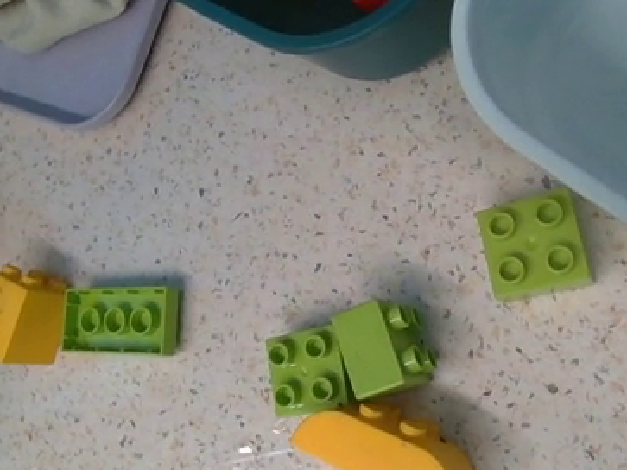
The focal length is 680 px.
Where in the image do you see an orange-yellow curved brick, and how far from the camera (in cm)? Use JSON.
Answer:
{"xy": [387, 462], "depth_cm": 22.6}

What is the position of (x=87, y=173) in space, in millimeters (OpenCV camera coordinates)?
(-120, -32, 357)

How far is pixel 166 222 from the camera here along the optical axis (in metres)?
0.327

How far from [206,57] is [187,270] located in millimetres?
105

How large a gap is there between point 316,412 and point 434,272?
7.0 cm

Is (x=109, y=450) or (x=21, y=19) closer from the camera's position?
(x=109, y=450)

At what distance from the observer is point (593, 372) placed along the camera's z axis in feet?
0.760

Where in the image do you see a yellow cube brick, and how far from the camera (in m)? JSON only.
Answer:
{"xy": [18, 317], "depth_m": 0.319}

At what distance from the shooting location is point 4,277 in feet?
1.081

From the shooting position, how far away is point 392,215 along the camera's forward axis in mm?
275

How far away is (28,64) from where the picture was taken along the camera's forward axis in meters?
0.389

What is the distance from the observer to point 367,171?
11.16 inches

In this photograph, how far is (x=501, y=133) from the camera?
19.3 centimetres

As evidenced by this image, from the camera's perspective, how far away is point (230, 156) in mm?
316

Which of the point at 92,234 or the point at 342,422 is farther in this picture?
the point at 92,234

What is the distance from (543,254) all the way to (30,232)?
27.4 cm

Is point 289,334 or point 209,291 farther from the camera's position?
point 209,291

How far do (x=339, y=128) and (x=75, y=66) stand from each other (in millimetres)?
169

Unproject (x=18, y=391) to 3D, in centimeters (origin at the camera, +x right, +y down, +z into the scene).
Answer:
(-15.7, 8.3, 35.4)
